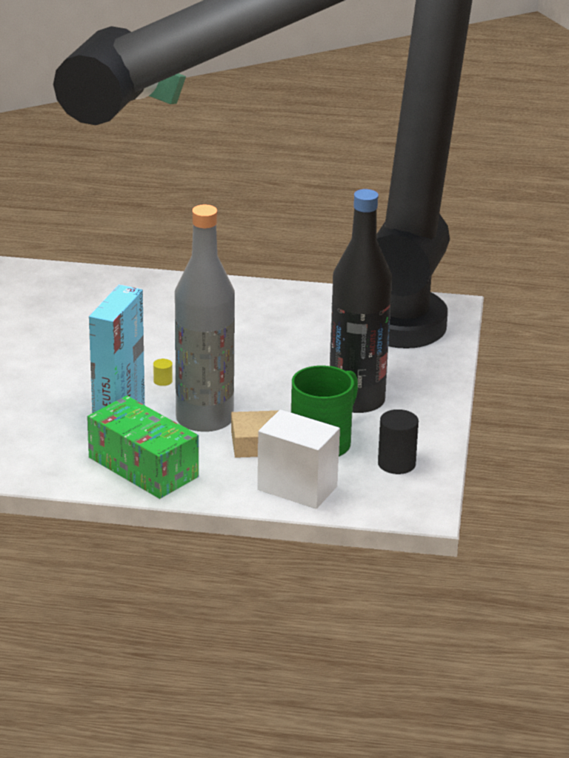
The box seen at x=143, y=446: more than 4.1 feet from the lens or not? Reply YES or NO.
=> YES
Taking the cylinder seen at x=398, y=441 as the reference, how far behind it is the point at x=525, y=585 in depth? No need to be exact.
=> 4 feet
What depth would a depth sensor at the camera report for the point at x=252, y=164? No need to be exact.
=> 18 feet
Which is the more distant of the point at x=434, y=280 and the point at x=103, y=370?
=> the point at x=434, y=280
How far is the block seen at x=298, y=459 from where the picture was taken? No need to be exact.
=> 8 feet
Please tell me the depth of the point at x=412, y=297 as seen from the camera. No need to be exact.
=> 9 feet
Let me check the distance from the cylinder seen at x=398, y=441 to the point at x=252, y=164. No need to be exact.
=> 10 feet
